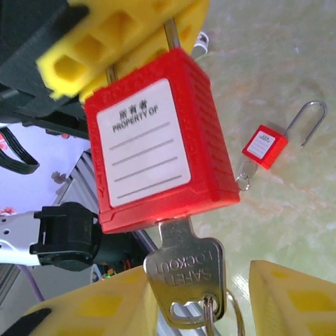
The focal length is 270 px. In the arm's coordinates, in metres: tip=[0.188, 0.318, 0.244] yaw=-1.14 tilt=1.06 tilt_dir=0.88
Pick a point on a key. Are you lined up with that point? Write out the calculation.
Key: at (183, 269)
Going straight down, the gripper lands at: (204, 275)
Gap right in the picture ~ 0.000 m
Gap up in the picture ~ 0.001 m
Picture right, in the arm's axes = (cos(yaw), sin(yaw)) = (cos(-1.14), sin(-1.14)) = (0.418, -0.909)
Picture up, in the arm's axes = (-sin(yaw), cos(yaw)) = (0.909, 0.418)
Move = gap right * picture right + gap up * picture up = 0.000 * (0.418, -0.909) + 0.001 * (0.909, 0.418) = (0.001, 0.000) m
New position = tip + move = (0.188, 0.318) + (0.001, 0.000) = (0.189, 0.318) m
Distance to move = sqrt(0.001**2 + 0.000**2) = 0.001 m
Lined up (within 0.02 m)? 0.001 < 0.02, so yes
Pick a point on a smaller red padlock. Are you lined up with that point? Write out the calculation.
Smaller red padlock: at (264, 145)
Going straight down, the gripper lands at: (204, 275)
Gap right in the picture ~ -0.057 m, after correcting for the viewing angle (in raw pixels, the point is right of the landing spot)
Gap up in the picture ~ 0.168 m
Picture right, in the arm's axes = (cos(yaw), sin(yaw)) = (cos(-1.14), sin(-1.14)) = (0.418, -0.909)
Picture up, in the arm's axes = (-sin(yaw), cos(yaw)) = (0.909, 0.418)
Move = gap right * picture right + gap up * picture up = -0.057 * (0.418, -0.909) + 0.168 * (0.909, 0.418) = (0.129, 0.122) m
New position = tip + move = (0.188, 0.318) + (0.129, 0.122) = (0.317, 0.440) m
Distance to move = sqrt(0.129**2 + 0.122**2) = 0.178 m
Lined up (within 0.02 m)? 0.178 >= 0.02, so no
